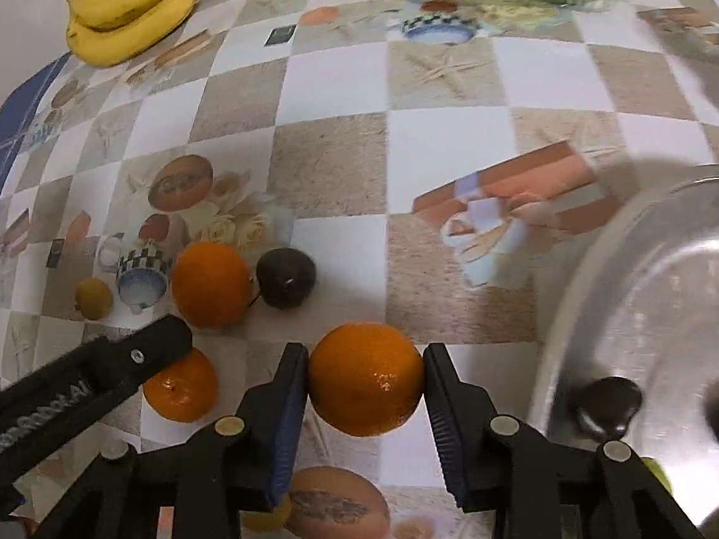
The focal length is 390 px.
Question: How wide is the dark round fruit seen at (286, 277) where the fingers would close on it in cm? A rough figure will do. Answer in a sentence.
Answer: A grasp on the dark round fruit seen at (286, 277) requires a jaw opening of about 3 centimetres.

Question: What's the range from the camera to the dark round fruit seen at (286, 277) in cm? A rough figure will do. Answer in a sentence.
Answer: The dark round fruit seen at (286, 277) is at a depth of 16 centimetres.

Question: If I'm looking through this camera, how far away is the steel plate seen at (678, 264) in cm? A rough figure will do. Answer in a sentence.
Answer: In camera coordinates, the steel plate seen at (678, 264) has a depth of 14 centimetres.

